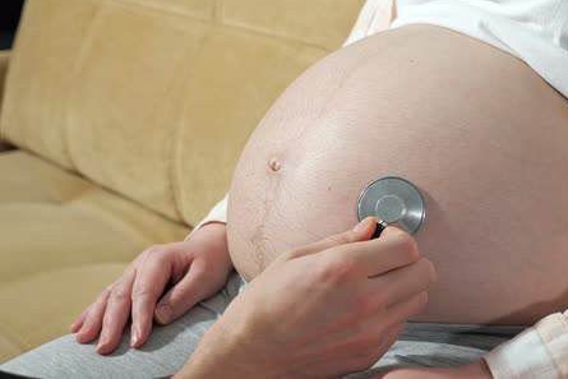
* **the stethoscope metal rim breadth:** 4 centimeters
